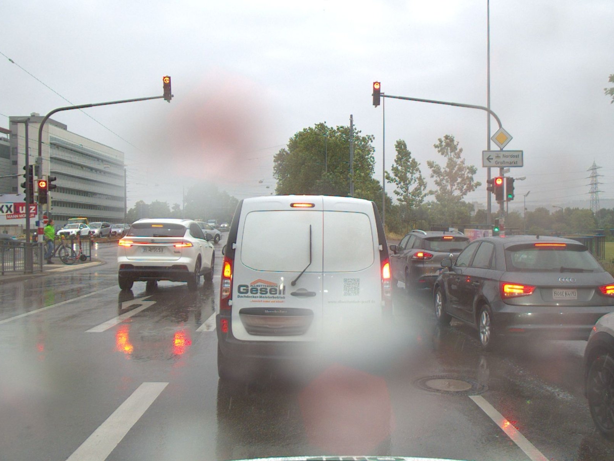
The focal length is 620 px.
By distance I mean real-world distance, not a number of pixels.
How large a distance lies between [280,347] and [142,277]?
9.35 meters

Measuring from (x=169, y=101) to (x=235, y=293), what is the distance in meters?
18.2

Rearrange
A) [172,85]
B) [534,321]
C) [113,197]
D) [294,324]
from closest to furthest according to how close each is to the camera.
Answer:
[294,324]
[534,321]
[113,197]
[172,85]

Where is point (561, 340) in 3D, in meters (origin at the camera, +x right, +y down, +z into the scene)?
(2.95, 1.21, 7.12)

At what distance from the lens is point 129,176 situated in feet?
46.4

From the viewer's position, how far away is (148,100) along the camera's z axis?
75.5ft

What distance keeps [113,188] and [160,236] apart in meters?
1.46

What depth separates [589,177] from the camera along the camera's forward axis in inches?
869

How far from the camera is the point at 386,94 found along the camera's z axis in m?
23.1

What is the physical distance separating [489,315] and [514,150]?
54.4 feet

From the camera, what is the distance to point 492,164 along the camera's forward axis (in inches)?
903

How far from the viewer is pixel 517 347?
7284 millimetres

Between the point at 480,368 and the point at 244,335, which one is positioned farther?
the point at 480,368

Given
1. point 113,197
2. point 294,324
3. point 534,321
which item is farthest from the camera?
point 113,197

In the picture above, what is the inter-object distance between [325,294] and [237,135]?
1.63m

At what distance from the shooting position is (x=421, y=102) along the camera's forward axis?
23351 millimetres

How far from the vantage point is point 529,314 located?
7.18 metres

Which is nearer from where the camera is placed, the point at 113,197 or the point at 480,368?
the point at 480,368

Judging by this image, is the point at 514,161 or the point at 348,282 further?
the point at 514,161

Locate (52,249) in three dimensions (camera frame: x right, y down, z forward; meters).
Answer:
(-9.55, 0.70, 23.56)

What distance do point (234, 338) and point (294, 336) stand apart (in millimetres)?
554

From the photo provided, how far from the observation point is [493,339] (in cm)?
774

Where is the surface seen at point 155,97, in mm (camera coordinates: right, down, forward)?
(-5578, -4646, 22915)
